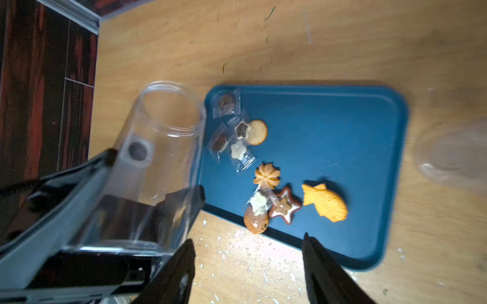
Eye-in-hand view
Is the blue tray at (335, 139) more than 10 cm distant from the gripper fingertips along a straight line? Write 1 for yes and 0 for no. 1
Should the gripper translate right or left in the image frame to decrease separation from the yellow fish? right
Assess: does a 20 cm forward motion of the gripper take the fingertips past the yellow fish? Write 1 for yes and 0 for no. 1
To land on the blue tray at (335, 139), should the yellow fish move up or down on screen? up
